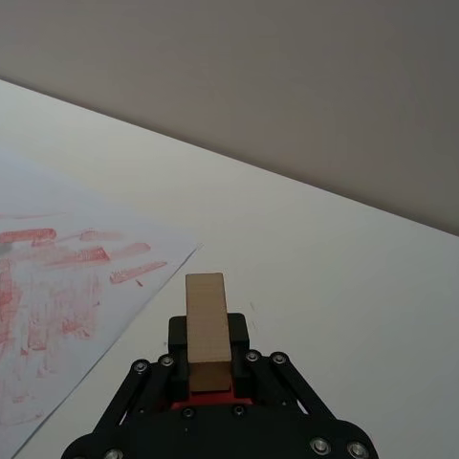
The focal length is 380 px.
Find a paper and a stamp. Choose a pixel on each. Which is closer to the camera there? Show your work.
Paper: pixel (34, 287), depth ≈ 24.0 cm
Stamp: pixel (207, 323), depth ≈ 15.5 cm
Comparison: 15.5 < 24.0
Closer: stamp
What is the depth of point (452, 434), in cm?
19.1
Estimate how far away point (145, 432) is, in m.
0.102
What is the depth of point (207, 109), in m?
0.388
